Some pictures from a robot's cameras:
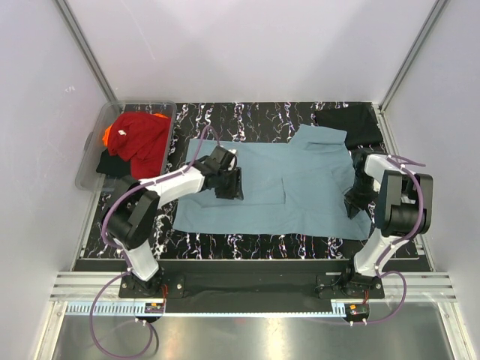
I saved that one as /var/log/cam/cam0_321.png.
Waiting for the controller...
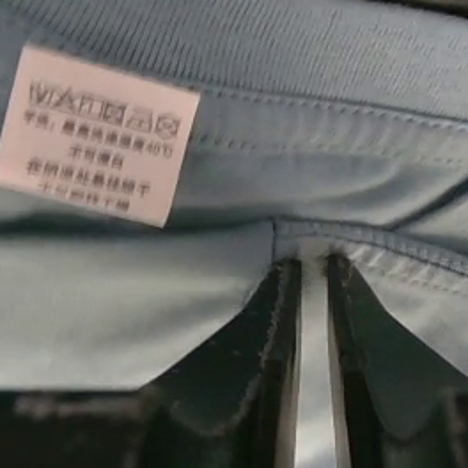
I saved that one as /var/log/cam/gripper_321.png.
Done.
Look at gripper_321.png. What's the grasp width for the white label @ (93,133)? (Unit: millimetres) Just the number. 27
